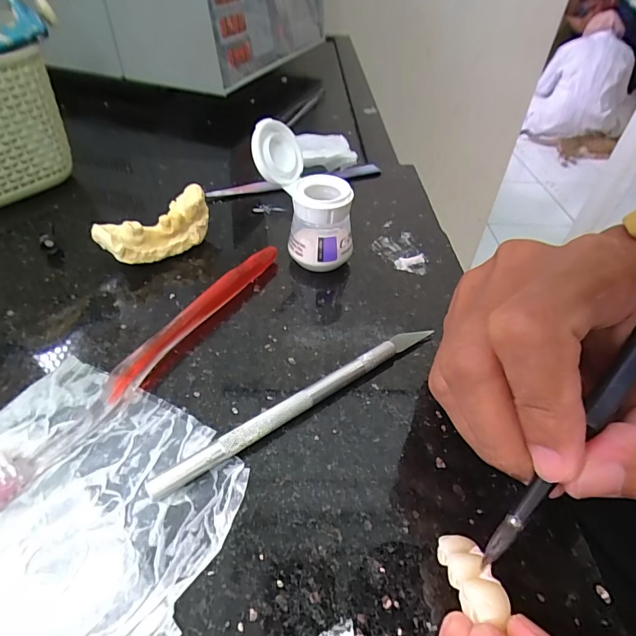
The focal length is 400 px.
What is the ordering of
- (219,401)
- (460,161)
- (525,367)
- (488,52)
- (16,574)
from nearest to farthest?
(525,367) → (16,574) → (219,401) → (488,52) → (460,161)

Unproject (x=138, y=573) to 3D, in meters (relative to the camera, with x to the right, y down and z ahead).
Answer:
(-0.057, 0.080, 0.127)

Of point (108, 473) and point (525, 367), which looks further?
point (108, 473)

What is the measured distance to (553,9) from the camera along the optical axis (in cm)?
88.9

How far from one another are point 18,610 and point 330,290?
175mm

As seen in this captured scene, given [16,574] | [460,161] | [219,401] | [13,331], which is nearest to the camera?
[16,574]

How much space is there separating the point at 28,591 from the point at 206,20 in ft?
1.525

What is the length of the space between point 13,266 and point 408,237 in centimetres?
23.8

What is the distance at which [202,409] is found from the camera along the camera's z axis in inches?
6.69

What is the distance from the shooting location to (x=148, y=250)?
0.744ft

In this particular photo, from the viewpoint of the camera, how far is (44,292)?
0.219 metres

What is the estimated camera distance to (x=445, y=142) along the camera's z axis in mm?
971

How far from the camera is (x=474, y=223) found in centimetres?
125.4

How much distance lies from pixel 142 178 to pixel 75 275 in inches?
11.34

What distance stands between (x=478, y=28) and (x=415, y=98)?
152 mm

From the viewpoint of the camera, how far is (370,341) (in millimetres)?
200

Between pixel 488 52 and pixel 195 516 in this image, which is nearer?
pixel 195 516

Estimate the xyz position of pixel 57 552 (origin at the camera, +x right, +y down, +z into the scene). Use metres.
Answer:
(-0.084, 0.076, 0.131)

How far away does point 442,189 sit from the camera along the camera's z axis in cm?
108.8

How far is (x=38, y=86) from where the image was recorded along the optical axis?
0.840ft

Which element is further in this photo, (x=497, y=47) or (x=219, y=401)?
(x=497, y=47)

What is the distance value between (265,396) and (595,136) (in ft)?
9.142

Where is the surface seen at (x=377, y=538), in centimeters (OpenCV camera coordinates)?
(2.0, 7.5, 13.7)
